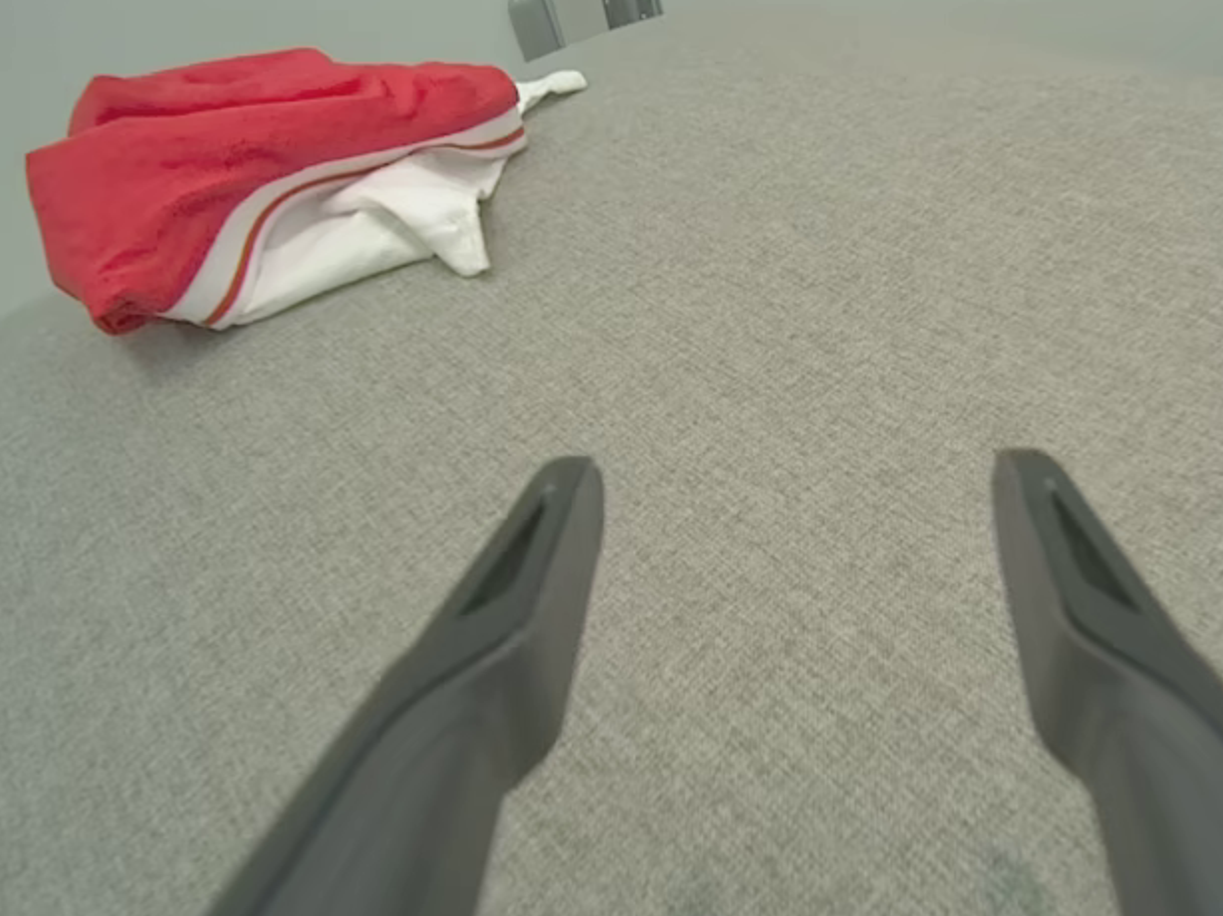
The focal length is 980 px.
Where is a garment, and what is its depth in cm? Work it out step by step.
Location: (228, 192)
Endpoints: (39, 219), (512, 151)
Size in pixels = √((512 − 39)² + (219 − 151)²) = 478 px
Actual size ≈ 15.7 cm
Distance = focal length × actual size / size in pixels = 980 × 15.7 / 478 = 32.2 cm
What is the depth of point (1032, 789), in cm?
15.7
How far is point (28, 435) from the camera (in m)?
0.310
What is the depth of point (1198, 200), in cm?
28.2
